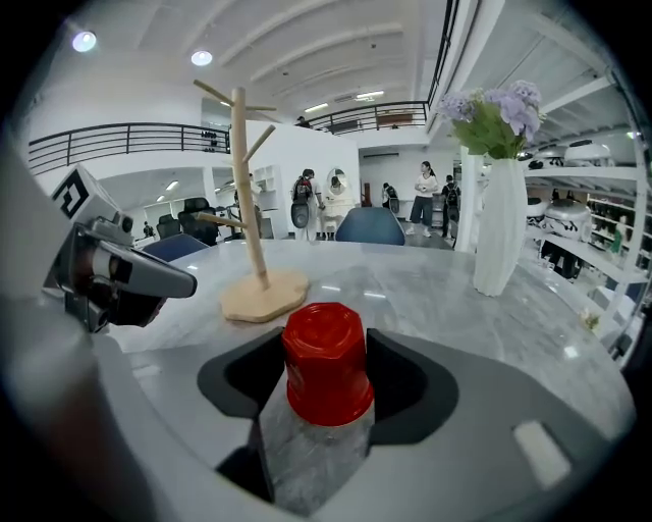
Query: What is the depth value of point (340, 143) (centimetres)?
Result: The camera is 284.1 cm from point (340, 143).
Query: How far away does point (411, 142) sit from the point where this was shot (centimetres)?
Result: Close to 329.6 cm.
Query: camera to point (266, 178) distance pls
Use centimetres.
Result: Estimated at 364.4 cm.
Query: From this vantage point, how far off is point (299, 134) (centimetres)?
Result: Close to 302.5 cm.
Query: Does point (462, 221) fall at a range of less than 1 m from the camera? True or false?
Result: false
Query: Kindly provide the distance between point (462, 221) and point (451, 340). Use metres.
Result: About 2.489 m.
